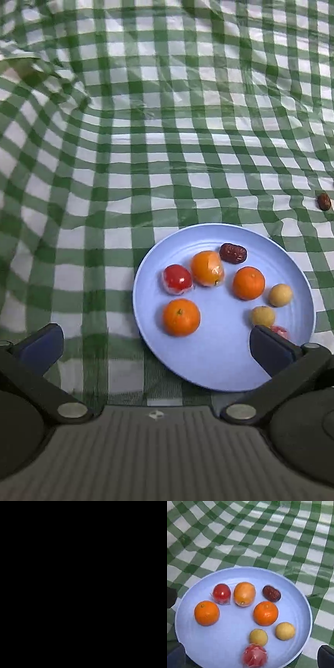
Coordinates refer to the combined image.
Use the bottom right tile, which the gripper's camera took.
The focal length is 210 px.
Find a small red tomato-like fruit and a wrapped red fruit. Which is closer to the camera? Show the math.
Small red tomato-like fruit: pixel (222, 593), depth ≈ 33.0 cm
Wrapped red fruit: pixel (255, 656), depth ≈ 25.2 cm
Compare the depths: 25.2 < 33.0
Closer: wrapped red fruit
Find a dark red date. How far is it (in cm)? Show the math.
Location: (271, 593)
Edge pixels: (262, 589), (280, 599)
Size in pixels = √((280 - 262)² + (599 - 589)²) = 21 px
Physical size ≈ 3.3 cm
Distance = focal length · physical size / size in pixels = 210 · 3.3 / 21 = 33.0 cm
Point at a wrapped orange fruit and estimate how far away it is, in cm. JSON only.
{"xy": [244, 594], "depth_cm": 32.2}
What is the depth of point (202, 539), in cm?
45.0
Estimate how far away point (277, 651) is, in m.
0.277
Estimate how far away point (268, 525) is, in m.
0.510
